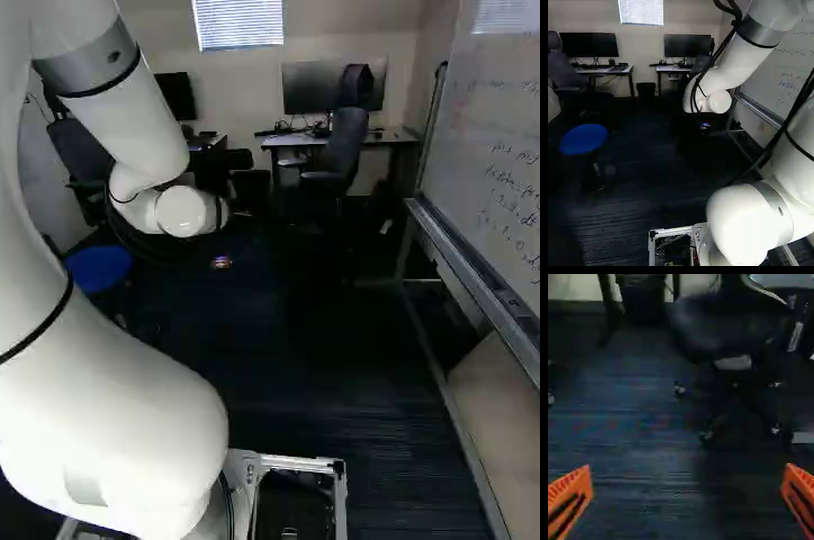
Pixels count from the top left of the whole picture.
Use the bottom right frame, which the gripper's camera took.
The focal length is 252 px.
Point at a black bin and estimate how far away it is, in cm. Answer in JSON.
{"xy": [643, 290], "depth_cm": 183.4}
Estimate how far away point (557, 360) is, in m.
1.737
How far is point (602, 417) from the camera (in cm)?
138.3
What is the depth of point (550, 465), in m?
1.183
